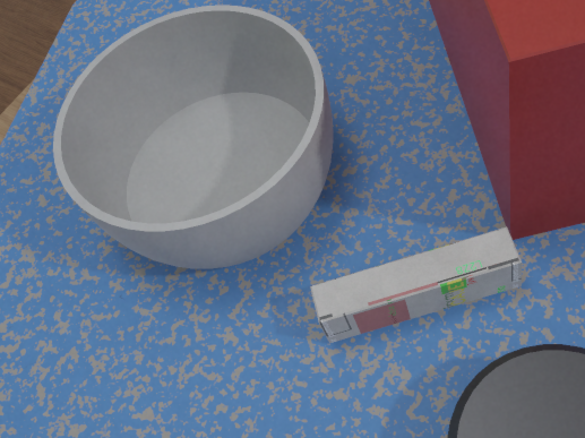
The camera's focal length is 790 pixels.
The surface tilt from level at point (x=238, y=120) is 0°.
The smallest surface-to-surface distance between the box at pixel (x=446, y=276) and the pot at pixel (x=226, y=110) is 3 cm.
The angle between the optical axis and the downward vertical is 33°.
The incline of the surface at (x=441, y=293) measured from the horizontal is 90°.
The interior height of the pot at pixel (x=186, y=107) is 6 cm.
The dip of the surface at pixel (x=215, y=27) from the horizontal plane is 88°.
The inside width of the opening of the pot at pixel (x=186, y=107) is 13 cm.
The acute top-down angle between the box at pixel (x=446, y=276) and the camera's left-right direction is 12°.
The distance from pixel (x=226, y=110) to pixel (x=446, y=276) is 17 cm.
